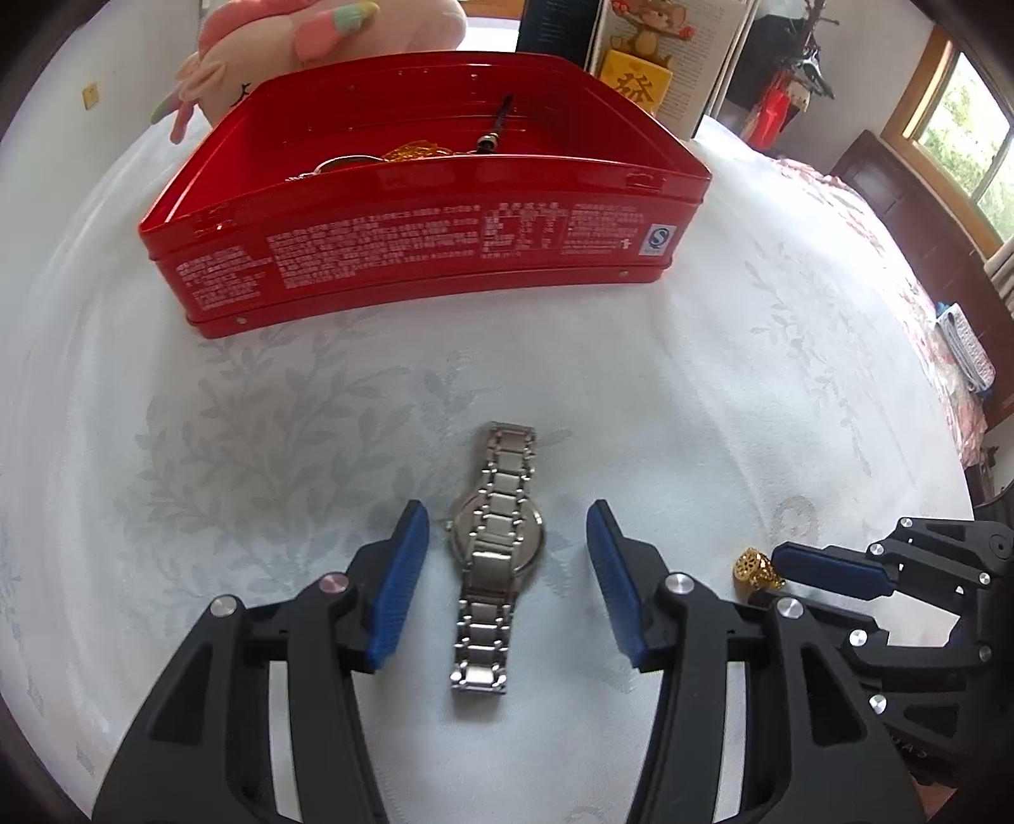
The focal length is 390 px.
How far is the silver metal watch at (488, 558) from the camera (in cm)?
12.5
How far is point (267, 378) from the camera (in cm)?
13.8
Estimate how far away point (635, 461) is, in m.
0.143
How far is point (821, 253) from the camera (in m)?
0.261
